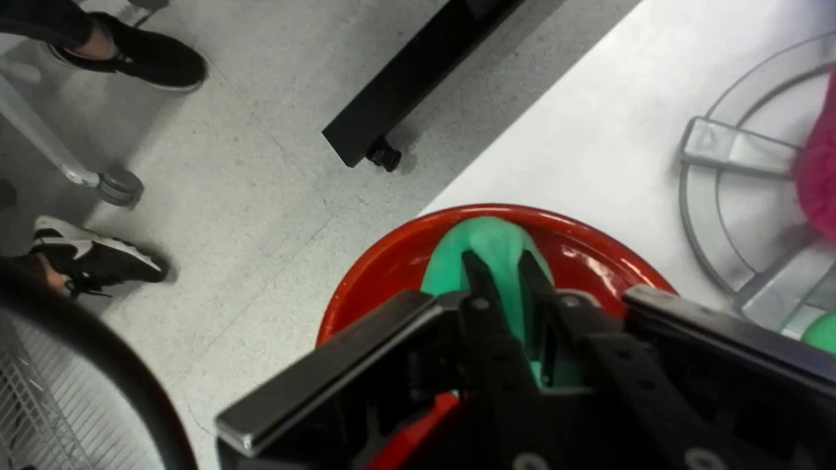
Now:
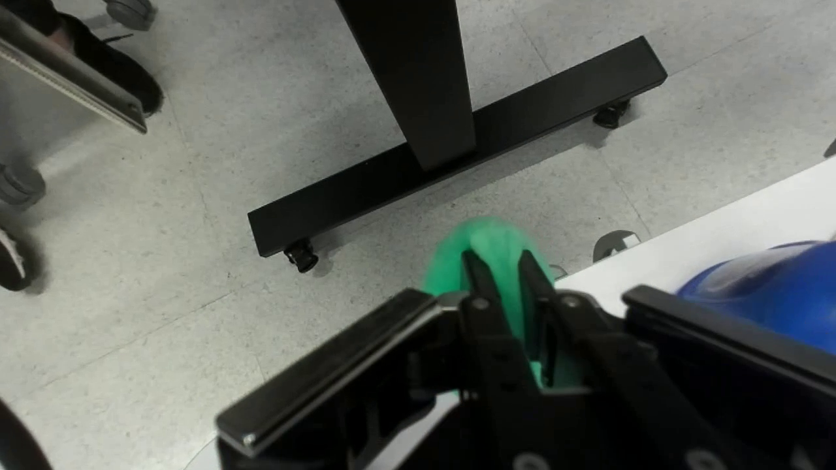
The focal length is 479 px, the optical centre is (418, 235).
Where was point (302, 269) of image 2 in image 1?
[389, 168]
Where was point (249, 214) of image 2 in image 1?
[323, 132]
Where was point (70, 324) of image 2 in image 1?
[208, 291]
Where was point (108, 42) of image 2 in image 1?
[139, 25]
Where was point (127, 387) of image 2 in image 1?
[275, 327]
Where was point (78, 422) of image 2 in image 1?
[246, 368]
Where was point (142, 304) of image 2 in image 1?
[259, 254]
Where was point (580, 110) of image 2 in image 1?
out of view
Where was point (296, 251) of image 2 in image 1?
[377, 153]
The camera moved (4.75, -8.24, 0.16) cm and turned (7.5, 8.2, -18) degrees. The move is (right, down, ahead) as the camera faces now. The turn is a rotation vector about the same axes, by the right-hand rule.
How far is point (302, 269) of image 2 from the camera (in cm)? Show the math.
Match in image 1: (389, 168)
Lens distortion: small
Corrected for the turn = (389, 168) rotated by (-7.5, -8.2, 18) degrees = (334, 213)
Parallax in y = 213 − 269 = -56 px
Pixels from centre = 213 − 235 = -22 px
Depth = (focal length × move down − pixels from centre × move ahead) / parallax = (479 × (-8.24) − (-22) × 0.16) / (-56) = (-3946.96 − (-3.52)) / (-56) = -3943.44 / (-56) = 70.4 cm
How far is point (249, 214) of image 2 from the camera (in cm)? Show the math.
Match in image 1: (323, 132)
Lens distortion: small
Corrected for the turn = (323, 132) rotated by (-7.5, -8.2, 18) degrees = (281, 158)
Parallax in y = 158 − 214 = -56 px
Pixels from centre = 158 − 235 = -77 px
Depth = (focal length × move down − pixels from centre × move ahead) / parallax = (479 × (-8.24) − (-77) × 0.16) / (-56) = (-3946.96 − (-12.32)) / (-56) = -3934.64 / (-56) = 70.3 cm
